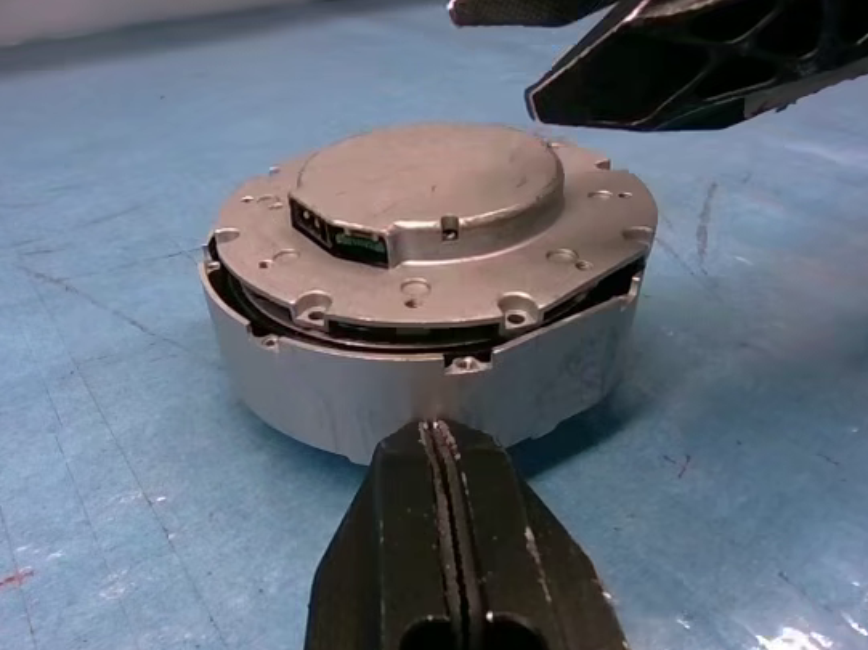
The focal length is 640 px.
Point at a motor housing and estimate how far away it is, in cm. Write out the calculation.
Position in the image: (340, 410)
Endpoints: (210, 315), (647, 261)
Size in the image = sqrt((647 - 210)^2 + (315 - 261)^2) = 440 px
Actual size ≈ 8.0 cm
Distance from the camera = focal length * actual size / size in the image = 640 * 8.0 / 440 = 11.6 cm
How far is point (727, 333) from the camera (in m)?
0.163
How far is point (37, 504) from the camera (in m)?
0.128
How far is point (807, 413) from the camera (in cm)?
13.9
